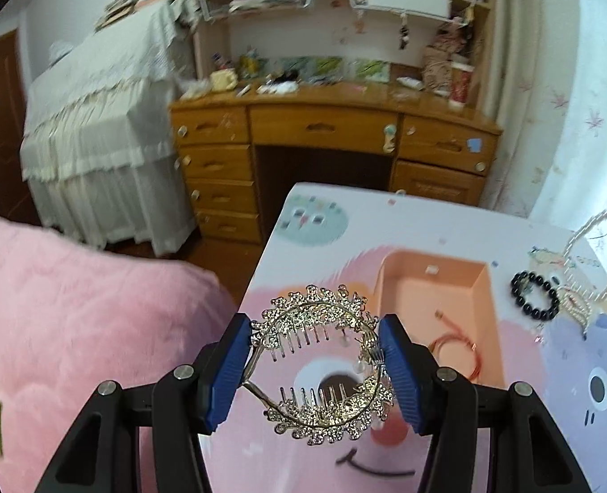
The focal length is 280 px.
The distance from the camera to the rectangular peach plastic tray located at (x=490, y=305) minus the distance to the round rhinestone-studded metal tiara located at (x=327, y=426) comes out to 14.3 centimetres.
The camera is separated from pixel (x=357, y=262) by 34.8 centimetres.
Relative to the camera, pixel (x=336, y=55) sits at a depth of 107.7 centimetres.
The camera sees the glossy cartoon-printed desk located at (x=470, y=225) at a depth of 40.0 centimetres.
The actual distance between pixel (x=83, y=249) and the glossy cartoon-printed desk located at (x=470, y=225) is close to 91.2 centimetres.
